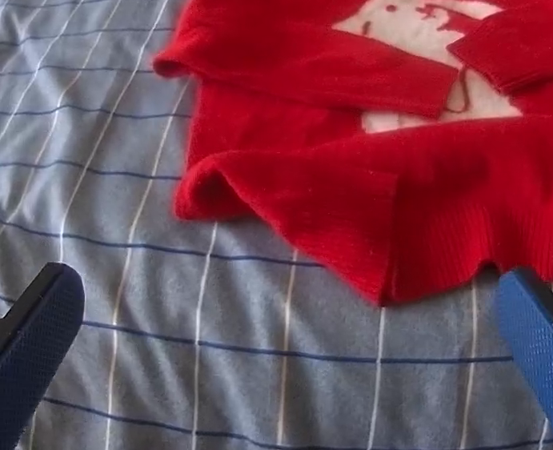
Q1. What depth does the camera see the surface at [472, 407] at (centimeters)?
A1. 22.9

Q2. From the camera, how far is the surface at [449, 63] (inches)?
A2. 13.1

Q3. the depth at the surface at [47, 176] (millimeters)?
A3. 305

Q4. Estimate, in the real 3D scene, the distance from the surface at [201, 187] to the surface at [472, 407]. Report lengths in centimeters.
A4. 18.3

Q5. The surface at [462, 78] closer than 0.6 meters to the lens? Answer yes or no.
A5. Yes.

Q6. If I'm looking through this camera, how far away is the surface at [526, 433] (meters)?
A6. 0.222

